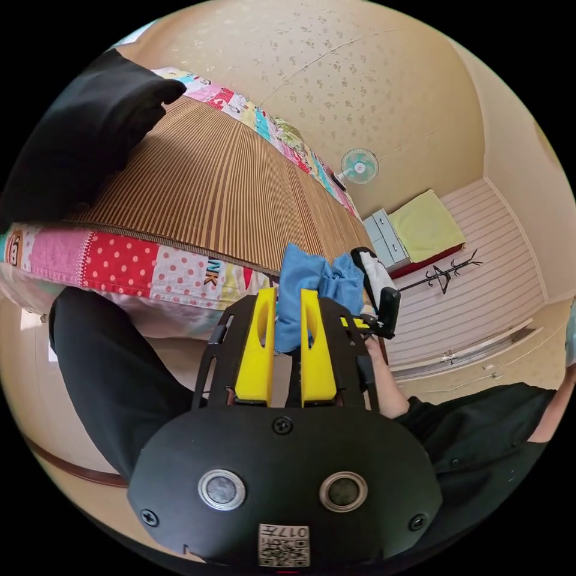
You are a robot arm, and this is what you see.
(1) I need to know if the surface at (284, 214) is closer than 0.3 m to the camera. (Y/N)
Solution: N
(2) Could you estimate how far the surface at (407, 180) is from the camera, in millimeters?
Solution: 1964
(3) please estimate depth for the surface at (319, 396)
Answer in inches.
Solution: 2.4
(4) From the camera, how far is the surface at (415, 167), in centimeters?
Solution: 173.4
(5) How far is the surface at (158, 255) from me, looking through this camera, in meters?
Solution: 0.245
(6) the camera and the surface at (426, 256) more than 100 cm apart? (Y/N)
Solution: Y
